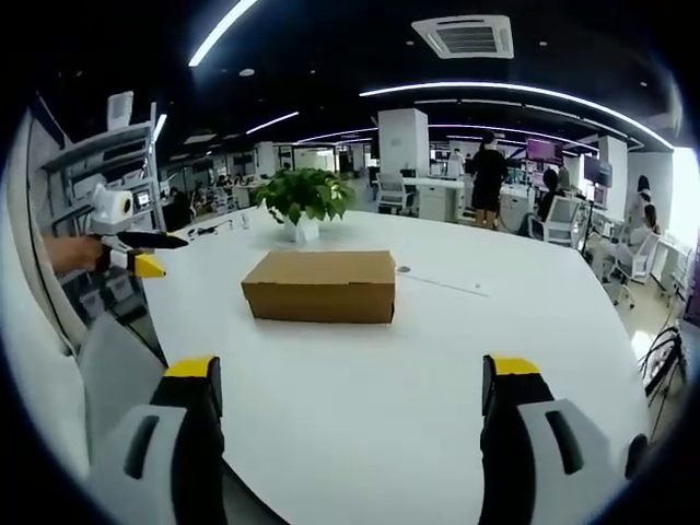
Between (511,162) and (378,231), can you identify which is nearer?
(378,231)

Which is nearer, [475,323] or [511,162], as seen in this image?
[475,323]

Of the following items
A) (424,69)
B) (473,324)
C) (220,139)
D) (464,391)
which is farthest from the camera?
(220,139)

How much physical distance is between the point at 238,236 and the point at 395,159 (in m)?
5.187

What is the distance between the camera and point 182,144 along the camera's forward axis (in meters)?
4.661

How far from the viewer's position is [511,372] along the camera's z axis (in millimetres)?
65

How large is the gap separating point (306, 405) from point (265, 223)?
3.796ft

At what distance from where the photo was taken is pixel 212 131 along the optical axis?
184.05 inches

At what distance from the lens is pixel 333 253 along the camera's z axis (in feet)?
1.759

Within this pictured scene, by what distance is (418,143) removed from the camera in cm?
502.6

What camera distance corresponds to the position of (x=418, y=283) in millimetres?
563

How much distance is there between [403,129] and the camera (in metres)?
4.978

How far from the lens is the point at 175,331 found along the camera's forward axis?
1.302 ft

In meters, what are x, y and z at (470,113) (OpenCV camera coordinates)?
(3.151, -3.826, 4.552)

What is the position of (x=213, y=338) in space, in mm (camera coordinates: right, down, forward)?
(-280, 163, 391)

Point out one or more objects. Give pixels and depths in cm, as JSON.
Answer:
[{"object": "plant", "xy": [303, 196], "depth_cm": 79.6}, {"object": "shoe box", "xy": [319, 286], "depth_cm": 40.9}]

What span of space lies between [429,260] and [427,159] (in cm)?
567.8

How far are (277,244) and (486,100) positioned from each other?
5.383m
